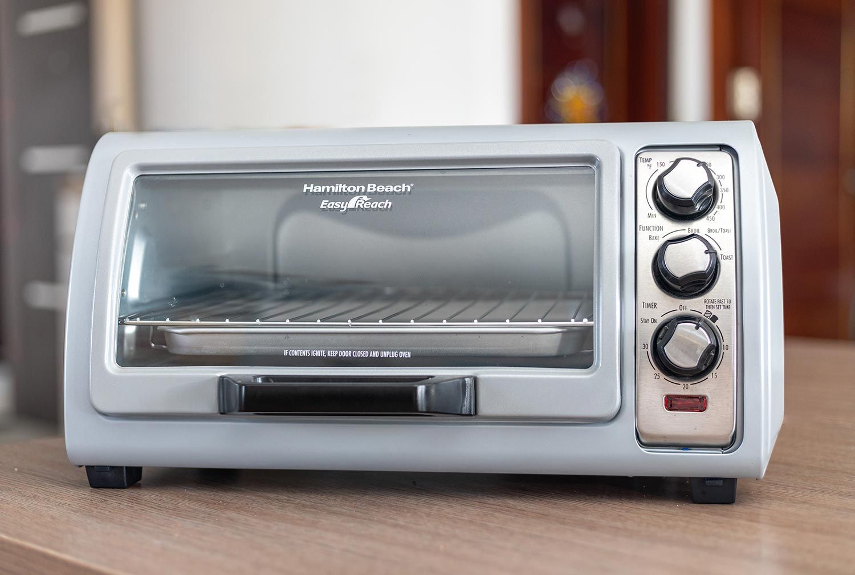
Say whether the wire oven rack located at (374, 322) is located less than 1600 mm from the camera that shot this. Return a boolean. true
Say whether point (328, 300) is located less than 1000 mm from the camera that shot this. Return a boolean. true
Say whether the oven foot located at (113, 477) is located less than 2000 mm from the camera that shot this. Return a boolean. true
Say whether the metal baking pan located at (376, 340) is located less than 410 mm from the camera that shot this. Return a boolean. false
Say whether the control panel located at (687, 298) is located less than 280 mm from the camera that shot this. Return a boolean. false
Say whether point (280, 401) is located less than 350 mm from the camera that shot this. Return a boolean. false
